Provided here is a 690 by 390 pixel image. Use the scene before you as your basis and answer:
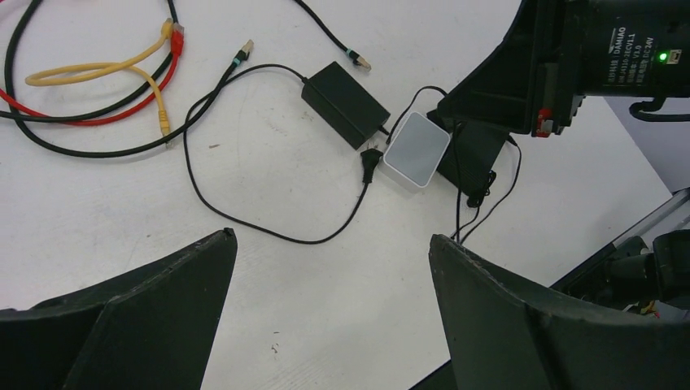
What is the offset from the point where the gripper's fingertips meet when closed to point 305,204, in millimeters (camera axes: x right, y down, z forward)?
(-40, -11, 275)

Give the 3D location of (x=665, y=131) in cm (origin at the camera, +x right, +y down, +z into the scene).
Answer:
(59.5, -12.6, 64.3)

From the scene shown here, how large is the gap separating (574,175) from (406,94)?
314mm

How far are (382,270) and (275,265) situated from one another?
0.128 metres

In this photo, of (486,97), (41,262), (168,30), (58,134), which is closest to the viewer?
(486,97)

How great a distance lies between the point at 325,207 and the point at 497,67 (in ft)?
0.814

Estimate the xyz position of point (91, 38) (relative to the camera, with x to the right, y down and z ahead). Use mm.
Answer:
(-298, -191, 411)

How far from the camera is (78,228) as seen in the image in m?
0.346

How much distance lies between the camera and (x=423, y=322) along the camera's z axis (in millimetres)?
419

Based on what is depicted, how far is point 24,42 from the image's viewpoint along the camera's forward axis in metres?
0.387

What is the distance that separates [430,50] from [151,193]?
0.466 m

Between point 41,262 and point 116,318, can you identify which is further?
point 41,262

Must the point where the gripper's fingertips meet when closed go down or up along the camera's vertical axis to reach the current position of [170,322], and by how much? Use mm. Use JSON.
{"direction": "down", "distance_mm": 17}

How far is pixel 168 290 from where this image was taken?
0.312ft

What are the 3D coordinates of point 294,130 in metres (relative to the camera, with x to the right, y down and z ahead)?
(-0.063, -0.089, 0.453)

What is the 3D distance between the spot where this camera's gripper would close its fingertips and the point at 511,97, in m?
0.183

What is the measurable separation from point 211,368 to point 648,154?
32.70 inches

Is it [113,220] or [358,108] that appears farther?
[358,108]

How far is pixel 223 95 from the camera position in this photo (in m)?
0.440

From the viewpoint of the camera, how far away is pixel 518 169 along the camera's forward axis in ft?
1.789

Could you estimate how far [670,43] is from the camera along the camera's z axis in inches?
7.11

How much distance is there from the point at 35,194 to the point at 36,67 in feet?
0.492

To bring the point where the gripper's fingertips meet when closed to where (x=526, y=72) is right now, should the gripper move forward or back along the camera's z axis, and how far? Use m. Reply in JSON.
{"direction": "forward", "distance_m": 0.085}

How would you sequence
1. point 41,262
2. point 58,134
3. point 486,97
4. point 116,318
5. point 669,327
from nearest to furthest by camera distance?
point 669,327 → point 116,318 → point 486,97 → point 41,262 → point 58,134

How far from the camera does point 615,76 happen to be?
0.199 m

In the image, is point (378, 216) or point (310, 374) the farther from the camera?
point (378, 216)

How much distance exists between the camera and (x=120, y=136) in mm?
387
